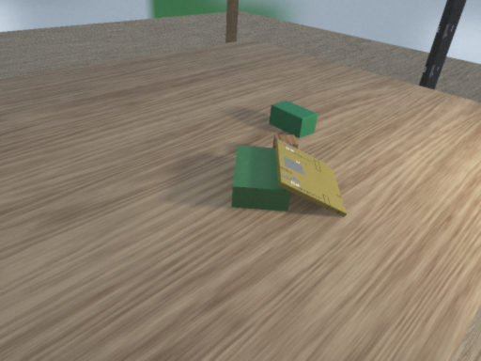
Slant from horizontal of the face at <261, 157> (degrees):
0°
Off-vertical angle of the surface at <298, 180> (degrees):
66°
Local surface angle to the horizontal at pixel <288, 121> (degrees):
90°
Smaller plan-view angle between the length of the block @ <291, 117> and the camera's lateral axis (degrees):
49°
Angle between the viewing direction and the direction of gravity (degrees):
57°
